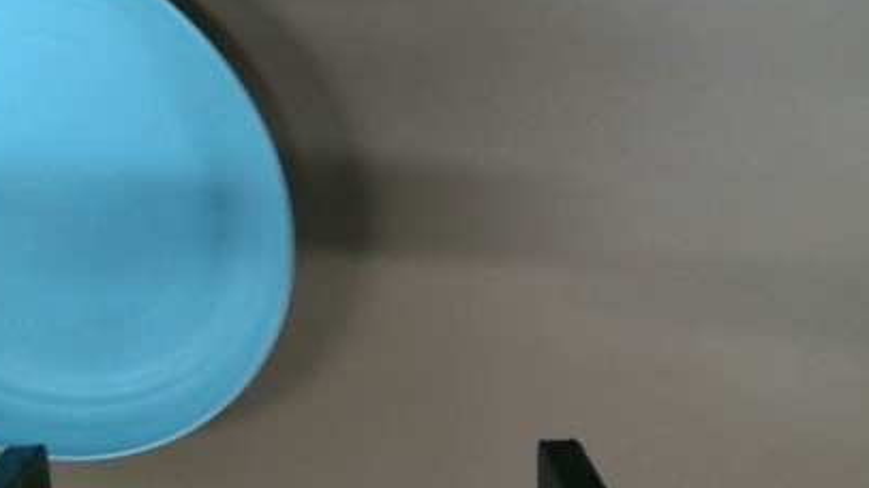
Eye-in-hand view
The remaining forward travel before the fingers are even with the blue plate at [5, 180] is 5.7 in.
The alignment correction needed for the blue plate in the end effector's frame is 4.5 in to the left and 1.3 in up.
